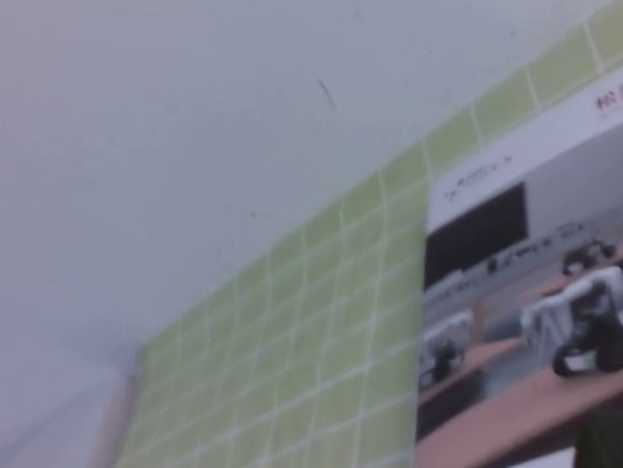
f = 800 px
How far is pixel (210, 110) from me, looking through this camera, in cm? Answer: 64.5 centimetres
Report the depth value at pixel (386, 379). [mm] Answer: 519 millimetres
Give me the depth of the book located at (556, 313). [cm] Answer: 39.9 centimetres
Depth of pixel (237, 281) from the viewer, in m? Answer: 0.786 metres
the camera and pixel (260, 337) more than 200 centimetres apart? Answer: no
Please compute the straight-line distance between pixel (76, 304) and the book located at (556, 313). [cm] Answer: 55.6 centimetres
